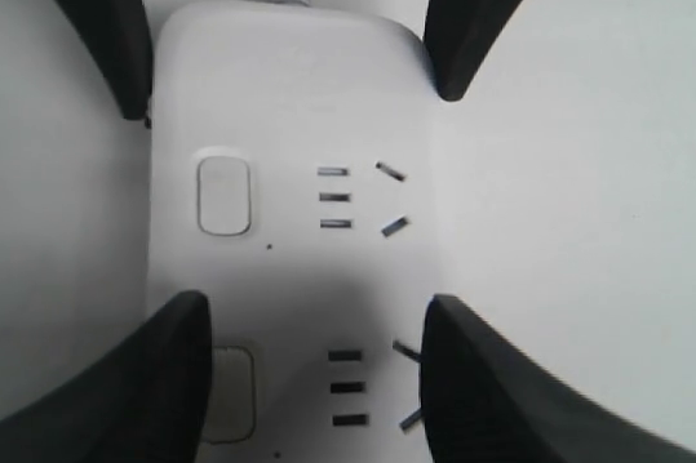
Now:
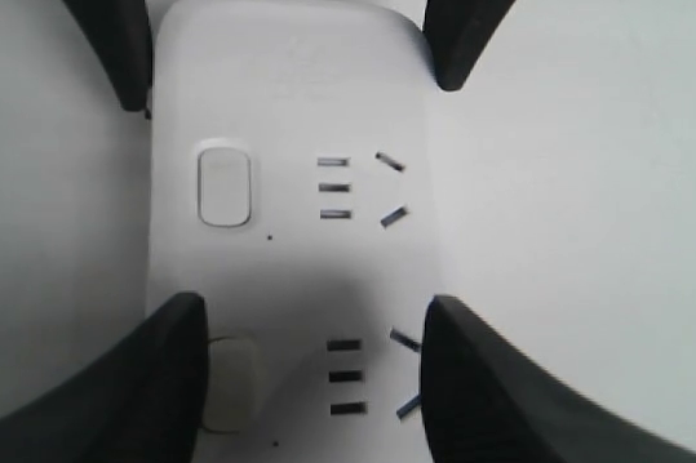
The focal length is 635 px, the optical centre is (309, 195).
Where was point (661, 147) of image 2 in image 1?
[666, 154]
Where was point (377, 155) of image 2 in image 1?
[378, 165]
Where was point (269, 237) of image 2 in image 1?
[268, 247]
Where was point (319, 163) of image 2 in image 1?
[319, 172]
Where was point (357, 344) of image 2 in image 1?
[358, 355]
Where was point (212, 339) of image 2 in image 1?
[215, 346]
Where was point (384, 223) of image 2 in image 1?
[385, 233]
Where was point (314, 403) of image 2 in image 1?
[316, 413]
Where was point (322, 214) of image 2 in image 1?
[322, 224]
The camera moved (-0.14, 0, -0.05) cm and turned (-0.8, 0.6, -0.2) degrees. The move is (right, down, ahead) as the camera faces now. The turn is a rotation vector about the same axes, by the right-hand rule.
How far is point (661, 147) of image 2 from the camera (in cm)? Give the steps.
Match in image 1: (666, 154)
Lens distortion: small
With the camera's turn undone = (666, 154) rotated by (0.8, -0.6, 0.2) degrees = (658, 147)
Disparity in x = 658 − 661 = -3 px, too small to triangulate
Depth ≈ 21.3 cm
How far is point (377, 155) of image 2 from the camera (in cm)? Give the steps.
Match in image 1: (378, 165)
Lens distortion: small
With the camera's turn undone = (378, 165) rotated by (0.8, -0.6, 0.2) degrees = (371, 156)
Disparity in x = 371 − 377 = -6 px, too small to triangulate
Depth ≈ 15.4 cm
